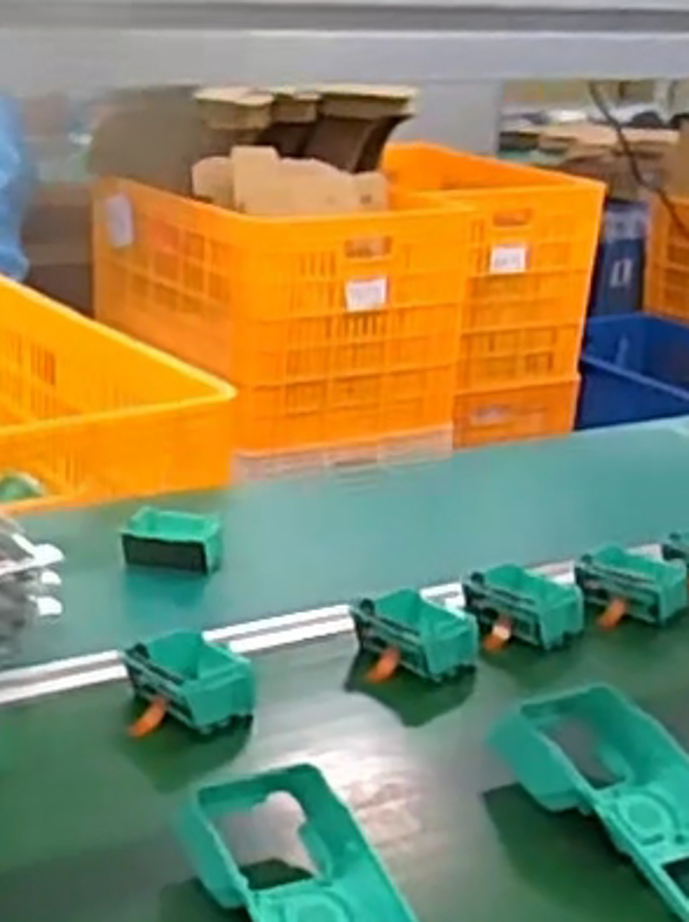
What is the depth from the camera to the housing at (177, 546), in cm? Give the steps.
Edges: (120, 534), (222, 548)
Real size parallel to the image plane ~ 8.5 cm
Size in pixels = sqrt((222 - 120)**2 + (548 - 534)**2) = 103 px
Focal length ~ 1420 px
Depth = focal length * real size / size in pixels = 1420 * 8.5 / 103 = 117.2 cm
